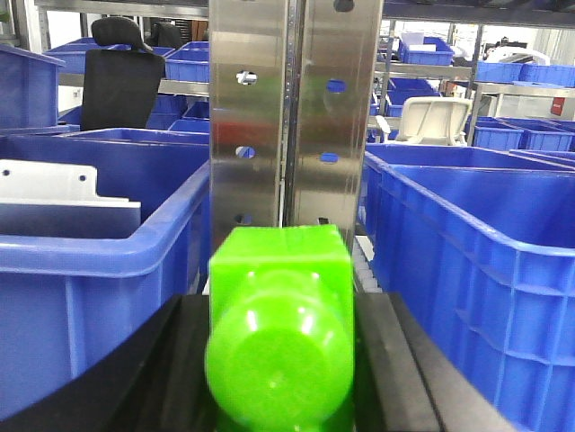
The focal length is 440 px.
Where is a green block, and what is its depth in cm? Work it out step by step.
Position in the image: (280, 350)
Opposite edges: (211, 328), (353, 328)
Span in pixels = 353 - 211 = 142 px
True span: about 2.8 cm
Distance from the camera = focal length * true span / span in pixels = 440 * 2.8 / 142 = 8.7 cm
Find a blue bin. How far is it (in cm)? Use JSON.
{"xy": [29, 74], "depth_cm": 95.6}
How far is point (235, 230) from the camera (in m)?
0.117
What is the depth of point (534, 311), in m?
0.293
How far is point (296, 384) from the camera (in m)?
0.082
